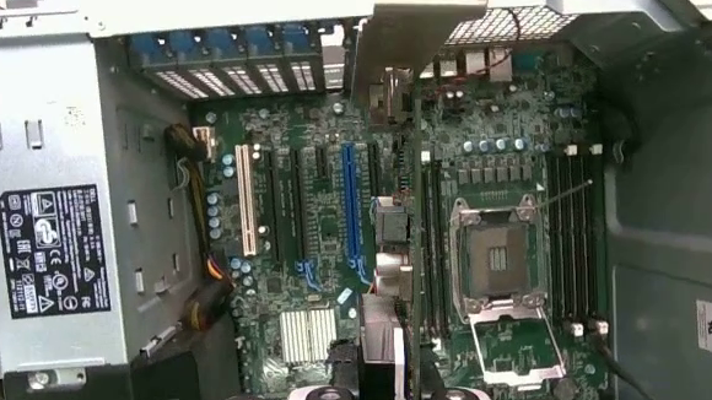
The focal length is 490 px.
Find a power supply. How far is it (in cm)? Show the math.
Pixel: (49, 249)
Opposite edges: (66, 43), (98, 363)
Span in the image = √((98 - 66)² + (363 - 43)²) = 322 px
True span ≈ 16.1 cm
Depth = focal length · true span / span in the image = 490 · 16.1 / 322 = 24.5 cm
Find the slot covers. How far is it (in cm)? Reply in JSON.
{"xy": [227, 59], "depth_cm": 27.4}
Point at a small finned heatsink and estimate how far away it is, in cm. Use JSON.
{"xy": [307, 335], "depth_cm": 38.8}
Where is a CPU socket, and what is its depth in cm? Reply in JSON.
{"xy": [497, 249], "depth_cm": 39.3}
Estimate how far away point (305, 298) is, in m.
0.389
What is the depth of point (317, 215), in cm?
38.7
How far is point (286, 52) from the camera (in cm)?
27.4
